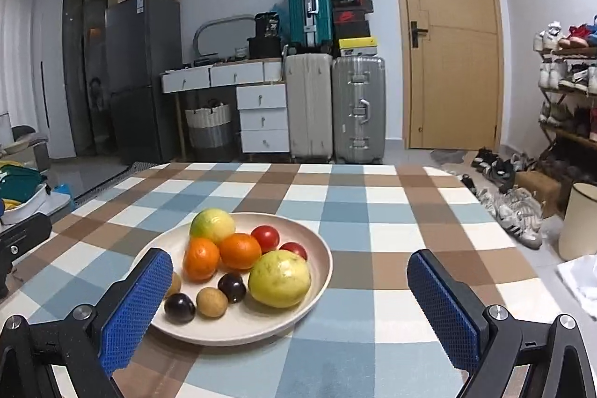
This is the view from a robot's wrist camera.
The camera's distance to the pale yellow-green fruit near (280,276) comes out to 21.1cm.
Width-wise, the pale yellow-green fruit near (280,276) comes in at 4.7cm.
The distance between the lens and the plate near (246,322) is 21.2cm.
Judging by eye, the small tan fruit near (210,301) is 20.8cm from the camera.
